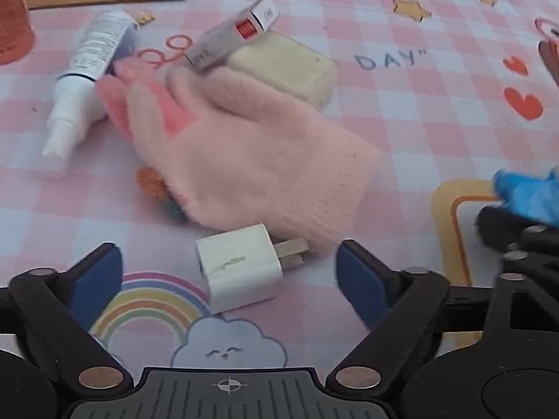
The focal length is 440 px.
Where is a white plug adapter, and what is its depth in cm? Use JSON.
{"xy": [239, 267], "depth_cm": 16.0}
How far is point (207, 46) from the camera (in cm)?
25.3
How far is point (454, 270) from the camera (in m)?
0.185
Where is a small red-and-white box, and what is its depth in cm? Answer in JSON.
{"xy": [236, 32], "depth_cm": 24.1}
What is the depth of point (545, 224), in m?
0.148
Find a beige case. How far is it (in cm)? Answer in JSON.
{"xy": [289, 66], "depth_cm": 23.4}
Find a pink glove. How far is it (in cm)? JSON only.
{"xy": [241, 150], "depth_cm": 20.8}
